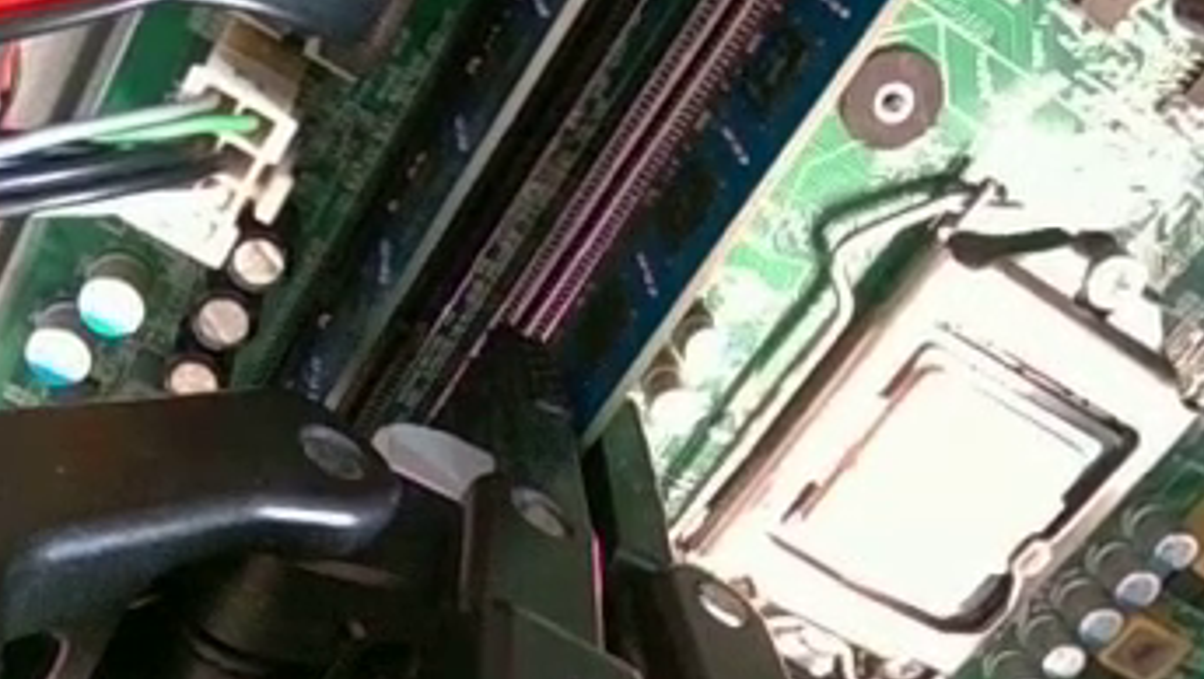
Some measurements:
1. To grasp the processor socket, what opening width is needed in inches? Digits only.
2.2
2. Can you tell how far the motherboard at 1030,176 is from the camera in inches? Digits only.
6.6
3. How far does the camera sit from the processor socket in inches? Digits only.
7.1
